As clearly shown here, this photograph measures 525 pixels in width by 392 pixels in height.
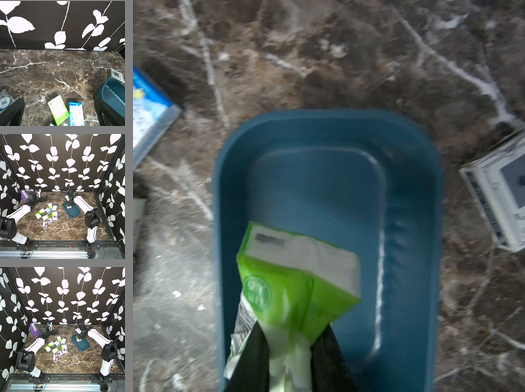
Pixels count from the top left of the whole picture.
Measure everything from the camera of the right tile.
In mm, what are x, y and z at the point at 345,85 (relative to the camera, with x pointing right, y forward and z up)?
(14, 219, 98)

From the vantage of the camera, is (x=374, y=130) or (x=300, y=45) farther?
(x=300, y=45)

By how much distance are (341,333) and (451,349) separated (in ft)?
0.395

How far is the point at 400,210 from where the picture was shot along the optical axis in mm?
211

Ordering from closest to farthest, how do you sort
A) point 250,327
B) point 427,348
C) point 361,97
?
point 250,327 < point 427,348 < point 361,97

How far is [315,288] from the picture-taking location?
80mm

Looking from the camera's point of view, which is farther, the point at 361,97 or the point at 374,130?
the point at 361,97

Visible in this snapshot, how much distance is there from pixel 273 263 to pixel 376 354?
21.6 centimetres

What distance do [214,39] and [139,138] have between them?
0.365 ft

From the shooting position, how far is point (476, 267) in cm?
25.7

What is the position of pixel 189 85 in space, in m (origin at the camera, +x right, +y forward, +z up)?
(-0.135, 0.192, 0.100)

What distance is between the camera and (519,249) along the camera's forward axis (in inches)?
9.49

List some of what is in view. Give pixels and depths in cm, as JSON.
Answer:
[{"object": "storage box", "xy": [413, 203], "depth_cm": 19.4}, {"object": "green pocket tissue pack", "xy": [296, 282], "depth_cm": 7.5}]

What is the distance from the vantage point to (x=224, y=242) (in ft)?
0.519

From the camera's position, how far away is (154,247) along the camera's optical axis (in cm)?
19.6

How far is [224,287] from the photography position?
0.156 m

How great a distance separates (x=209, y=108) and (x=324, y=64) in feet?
0.385

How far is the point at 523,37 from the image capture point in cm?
24.6
